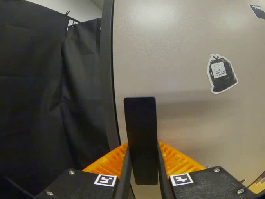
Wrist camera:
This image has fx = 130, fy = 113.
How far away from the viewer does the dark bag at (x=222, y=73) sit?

0.123m

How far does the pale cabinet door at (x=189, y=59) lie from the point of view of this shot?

0.129m

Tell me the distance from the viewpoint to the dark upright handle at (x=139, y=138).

0.125m

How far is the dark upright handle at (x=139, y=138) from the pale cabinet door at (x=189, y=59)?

0.113m

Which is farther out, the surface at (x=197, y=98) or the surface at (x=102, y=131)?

The surface at (x=102, y=131)

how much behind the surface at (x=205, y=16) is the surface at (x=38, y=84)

0.609m

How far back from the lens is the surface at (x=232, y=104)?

0.126m

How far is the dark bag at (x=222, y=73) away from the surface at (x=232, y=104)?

0.048m

